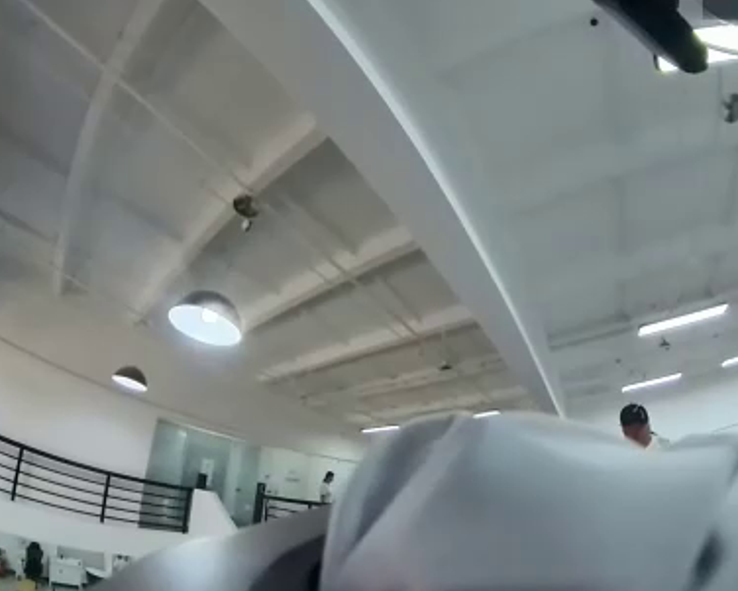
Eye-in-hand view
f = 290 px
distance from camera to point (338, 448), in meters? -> Somewhere near 7.28 m.
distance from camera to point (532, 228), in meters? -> Somewhere near 2.93 m.
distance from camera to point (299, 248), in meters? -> Somewhere near 3.58 m.
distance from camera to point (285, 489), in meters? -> Somewhere near 5.95 m.
